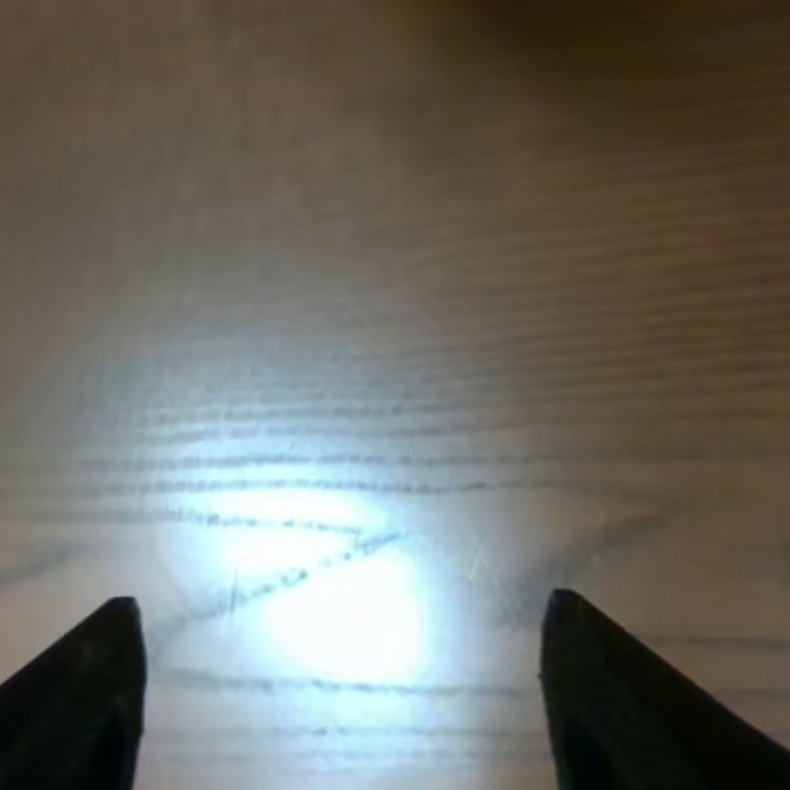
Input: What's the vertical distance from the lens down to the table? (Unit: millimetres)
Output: The camera is at 210 mm.
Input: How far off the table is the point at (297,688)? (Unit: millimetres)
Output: It's 0 mm up.
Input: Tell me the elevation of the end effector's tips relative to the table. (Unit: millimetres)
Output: The drop is 130 mm.
